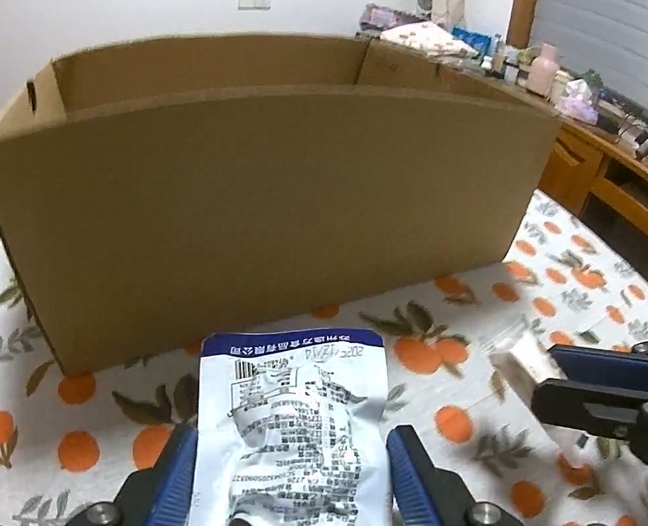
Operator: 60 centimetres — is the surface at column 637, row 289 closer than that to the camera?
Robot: yes
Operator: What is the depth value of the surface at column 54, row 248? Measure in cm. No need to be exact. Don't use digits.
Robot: thirteen centimetres
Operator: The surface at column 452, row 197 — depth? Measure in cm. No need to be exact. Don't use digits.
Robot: twenty-two centimetres
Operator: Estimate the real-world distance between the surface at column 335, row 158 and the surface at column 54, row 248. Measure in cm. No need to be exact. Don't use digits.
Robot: twelve centimetres
